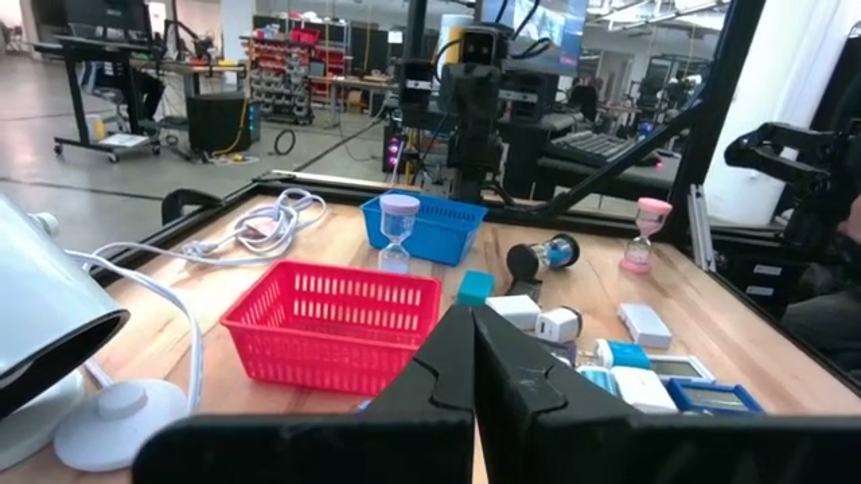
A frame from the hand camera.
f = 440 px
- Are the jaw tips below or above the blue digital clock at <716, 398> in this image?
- The jaw tips appear above the blue digital clock at <716, 398> in the image.
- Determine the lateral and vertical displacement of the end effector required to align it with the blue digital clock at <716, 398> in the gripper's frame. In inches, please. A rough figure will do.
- The sideways and vertical offset from the gripper's axis to the blue digital clock at <716, 398> is 9 in right and 7 in down.
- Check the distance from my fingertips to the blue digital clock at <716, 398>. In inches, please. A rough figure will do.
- About 14 in from the blue digital clock at <716, 398>.
